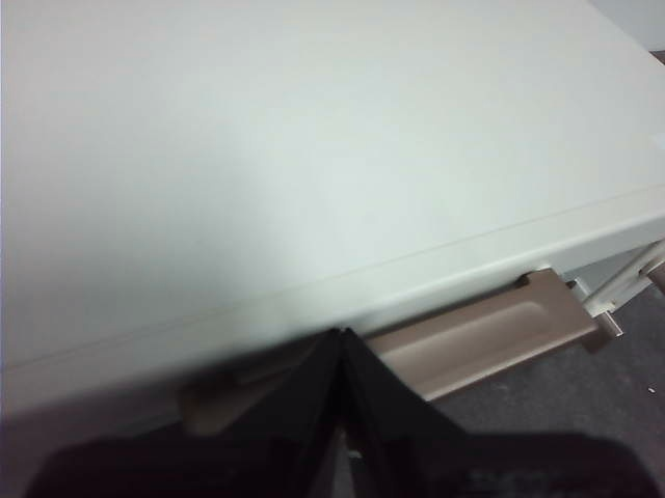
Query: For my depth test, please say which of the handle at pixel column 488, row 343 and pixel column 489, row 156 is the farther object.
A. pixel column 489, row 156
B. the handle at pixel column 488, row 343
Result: A
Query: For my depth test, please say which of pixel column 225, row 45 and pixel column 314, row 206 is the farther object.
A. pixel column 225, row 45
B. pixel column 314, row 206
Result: A
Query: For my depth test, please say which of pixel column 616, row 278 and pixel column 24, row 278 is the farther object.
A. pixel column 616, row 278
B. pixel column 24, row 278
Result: A
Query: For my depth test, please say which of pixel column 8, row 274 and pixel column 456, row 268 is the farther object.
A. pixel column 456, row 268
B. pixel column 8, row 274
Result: A
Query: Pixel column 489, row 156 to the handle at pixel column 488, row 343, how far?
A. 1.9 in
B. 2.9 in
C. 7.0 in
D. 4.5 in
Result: B
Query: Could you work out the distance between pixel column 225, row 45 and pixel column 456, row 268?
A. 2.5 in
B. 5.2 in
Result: B
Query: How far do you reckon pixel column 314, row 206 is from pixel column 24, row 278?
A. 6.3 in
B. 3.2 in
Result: B
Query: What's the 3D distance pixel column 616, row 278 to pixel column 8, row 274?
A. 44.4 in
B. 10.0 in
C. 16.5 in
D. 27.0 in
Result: B
